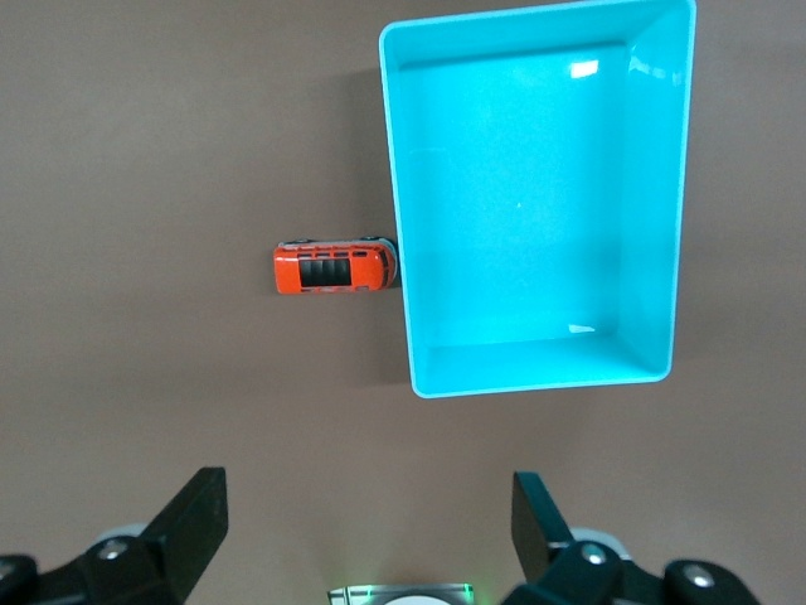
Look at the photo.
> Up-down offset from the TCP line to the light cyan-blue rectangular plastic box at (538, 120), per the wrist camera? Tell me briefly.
Shift 20.4 cm up to line up.
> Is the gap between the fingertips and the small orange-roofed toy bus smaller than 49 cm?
Yes.
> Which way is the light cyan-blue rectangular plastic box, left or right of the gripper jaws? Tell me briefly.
My answer: right.
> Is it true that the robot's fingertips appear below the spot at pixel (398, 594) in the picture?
No.
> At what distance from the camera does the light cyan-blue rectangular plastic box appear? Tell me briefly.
48.3 cm from the camera.
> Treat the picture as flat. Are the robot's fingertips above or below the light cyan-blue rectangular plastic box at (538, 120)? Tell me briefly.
The robot's fingertips appear below the light cyan-blue rectangular plastic box at (538, 120) in the picture.
